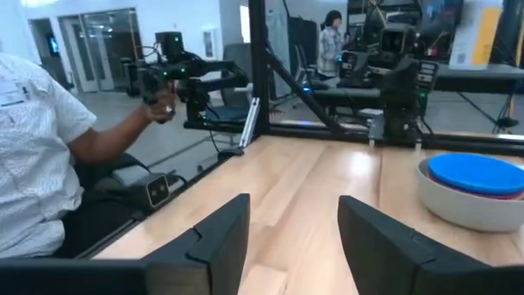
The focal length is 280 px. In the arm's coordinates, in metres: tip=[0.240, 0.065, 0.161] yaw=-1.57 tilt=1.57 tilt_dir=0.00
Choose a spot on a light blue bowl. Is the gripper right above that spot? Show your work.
Light blue bowl: at (480, 173)
Going straight down, the gripper lands: below the image
Error right in the image ≈ 0.285 m
Error up in the image ≈ 0.269 m
Image right, in the arm's axes = (cos(yaw), sin(yaw)) = (cos(-1.57), sin(-1.57)) = (0.001, -1.000)
Image up, in the arm's axes = (-sin(yaw), cos(yaw)) = (1.000, 0.001)
Move = error right * image right + error up * image up = 0.285 * (0.001, -1.000) + 0.269 * (1.000, 0.001) = (0.269, -0.285) m
New position = tip + move = (0.240, 0.065) + (0.269, -0.285) = (0.509, -0.220) m
Length of the move = sqrt(0.269^2 + (-0.285)^2) = 0.392 m
Lined up (within 0.02 m)? 0.392 >= 0.02, so no
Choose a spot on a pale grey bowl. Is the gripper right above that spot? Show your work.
Pale grey bowl: at (465, 207)
Going straight down, the gripper lands: below the image
Error right in the image ≈ 0.247 m
Error up in the image ≈ 0.233 m
Image right, in the arm's axes = (cos(yaw), sin(yaw)) = (cos(-1.57), sin(-1.57)) = (0.001, -1.000)
Image up, in the arm's axes = (-sin(yaw), cos(yaw)) = (1.000, 0.001)
Move = error right * image right + error up * image up = 0.247 * (0.001, -1.000) + 0.233 * (1.000, 0.001) = (0.233, -0.247) m
New position = tip + move = (0.240, 0.065) + (0.233, -0.247) = (0.473, -0.182) m
Length of the move = sqrt(0.233^2 + (-0.247)^2) = 0.340 m
Lined up (within 0.02 m)? 0.340 >= 0.02, so no
